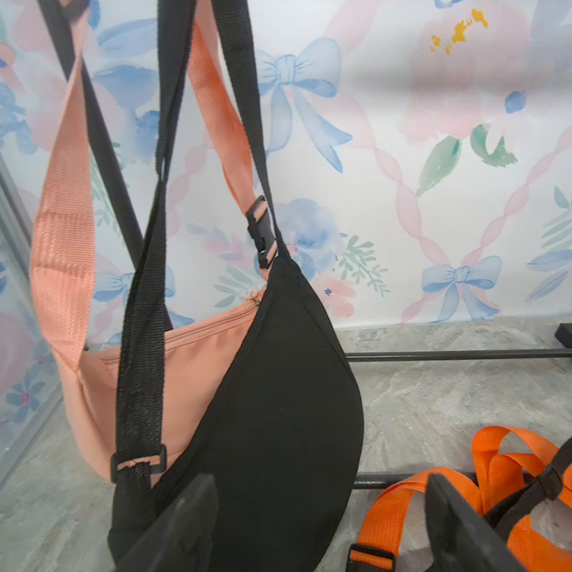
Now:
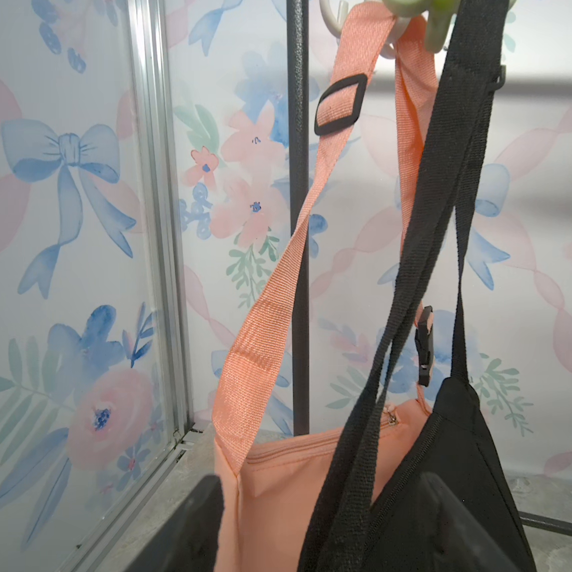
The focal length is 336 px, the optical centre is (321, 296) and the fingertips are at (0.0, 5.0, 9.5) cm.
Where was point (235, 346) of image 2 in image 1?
[35, 260]
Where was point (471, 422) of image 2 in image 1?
[296, 289]
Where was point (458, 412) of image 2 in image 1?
[285, 283]
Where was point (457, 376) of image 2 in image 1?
[280, 253]
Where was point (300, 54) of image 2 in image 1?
out of view
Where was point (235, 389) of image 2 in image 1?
[50, 299]
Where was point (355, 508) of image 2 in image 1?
[148, 366]
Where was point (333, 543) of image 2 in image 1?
[130, 393]
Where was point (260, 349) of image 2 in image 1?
[64, 259]
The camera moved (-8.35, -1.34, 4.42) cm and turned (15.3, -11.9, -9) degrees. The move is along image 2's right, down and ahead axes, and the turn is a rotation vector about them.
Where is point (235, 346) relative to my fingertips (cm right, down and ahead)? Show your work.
In image 1: (35, 260)
Lens distortion: small
With the camera's turn undone = (35, 260) rotated by (-15.3, 11.9, 9) degrees = (141, 316)
Disparity in x = 141 - 235 = -94 px
Pixels from centre = 141 - 321 = -180 px
Depth = (focal length * move right - pixels from centre * move ahead) / disparity = (336 * (-8.35) - (-180) * 4.42) / (-94) = (-2805.6 - (-795.6)) / (-94) = -2010 / (-94) = 21.4 cm
Right of the camera: about -5.5 cm
Down from the camera: about 3.0 cm
From the fingertips = (right, down, depth) - fingertips = (-5.5, 3.0, 21.4) - (0.0, 5.0, 9.5) = (-5.5, -2.0, 11.9) cm
Between the fingers? no
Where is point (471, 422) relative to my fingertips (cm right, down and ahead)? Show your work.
In image 1: (296, 289)
Lens distortion: small
With the camera's turn undone = (296, 289) rotated by (-15.3, 11.9, 9) degrees = (361, 382)
Disparity in x = 361 - 471 = -110 px
Pixels from centre = 361 - 321 = 40 px
Depth = (focal length * move right - pixels from centre * move ahead) / disparity = (336 * (-8.35) - 40 * 4.42) / (-110) = (-2805.6 - 176.8) / (-110) = -2982.4 / (-110) = 27.1 cm
Right of the camera: about 12.1 cm
Down from the camera: about 9.5 cm
From the fingertips = (right, down, depth) - fingertips = (12.1, 9.5, 27.1) - (0.0, 5.0, 9.5) = (12.1, 4.5, 17.6) cm
Between the fingers? no
